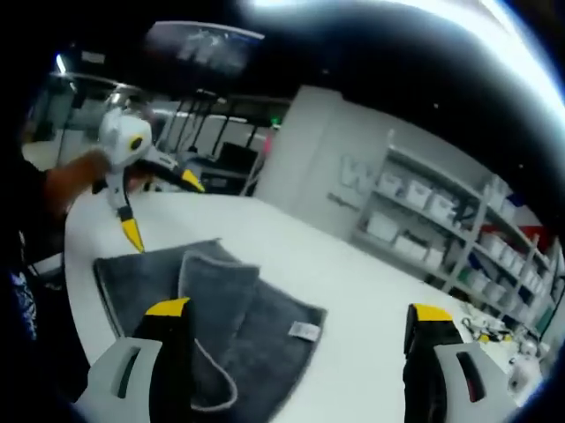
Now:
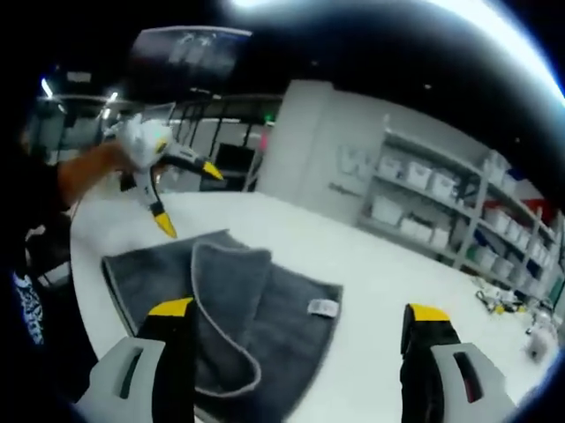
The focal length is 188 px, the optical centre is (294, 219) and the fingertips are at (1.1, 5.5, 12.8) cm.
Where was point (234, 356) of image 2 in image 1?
[213, 374]
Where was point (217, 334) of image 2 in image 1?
[199, 351]
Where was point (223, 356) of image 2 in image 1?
[204, 373]
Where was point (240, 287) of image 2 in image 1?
[226, 304]
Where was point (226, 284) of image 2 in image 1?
[212, 299]
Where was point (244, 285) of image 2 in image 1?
[230, 302]
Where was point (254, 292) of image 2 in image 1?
[239, 309]
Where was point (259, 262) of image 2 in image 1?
[247, 278]
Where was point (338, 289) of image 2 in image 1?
[322, 313]
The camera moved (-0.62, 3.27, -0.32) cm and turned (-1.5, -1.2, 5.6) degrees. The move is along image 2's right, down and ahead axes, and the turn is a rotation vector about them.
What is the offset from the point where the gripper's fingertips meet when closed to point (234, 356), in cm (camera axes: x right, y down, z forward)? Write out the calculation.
In image 1: (213, 374)
Lens distortion: too large to triangulate
Depth by eye: about 14.3 cm
Right of the camera: about -6.0 cm
Down from the camera: about 13.7 cm
From the fingertips = (right, down, depth) - fingertips = (-6.0, 13.7, 14.3) - (1.1, 5.5, 12.8) = (-7.1, 8.2, 1.5) cm
Would closing now pinch that exact spot? no
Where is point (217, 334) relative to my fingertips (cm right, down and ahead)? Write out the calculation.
In image 1: (199, 351)
Lens distortion: too large to triangulate
Depth by eye: about 16.2 cm
Right of the camera: about -8.3 cm
Down from the camera: about 12.3 cm
From the fingertips = (right, down, depth) - fingertips = (-8.3, 12.3, 16.2) - (1.1, 5.5, 12.8) = (-9.4, 6.8, 3.4) cm
Would closing now pinch that exact spot? no
